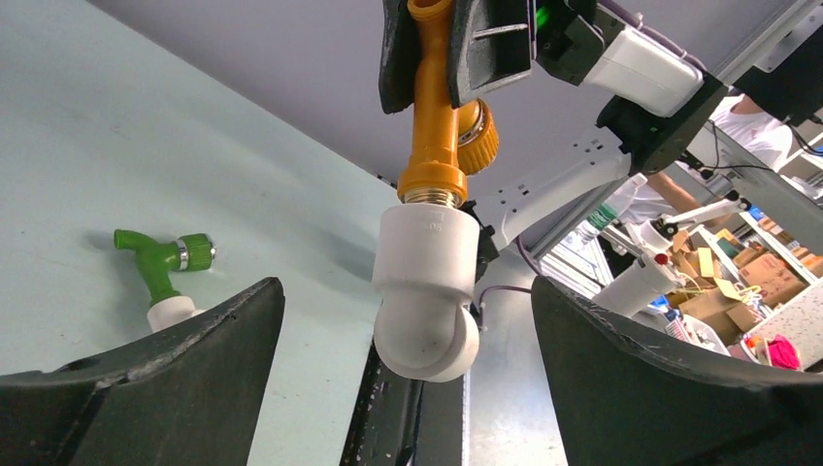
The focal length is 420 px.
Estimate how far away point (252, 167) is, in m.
0.61
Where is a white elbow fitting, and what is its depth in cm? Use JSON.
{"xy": [427, 337], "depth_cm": 13.5}
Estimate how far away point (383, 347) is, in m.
0.14
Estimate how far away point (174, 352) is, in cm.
8.1
